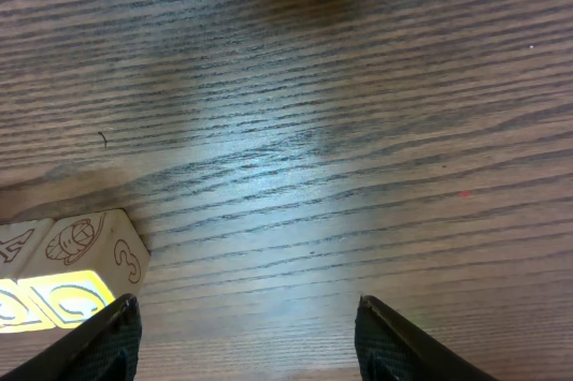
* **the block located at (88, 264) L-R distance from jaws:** 51 millimeters left.
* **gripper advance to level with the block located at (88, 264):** 19 millimeters.
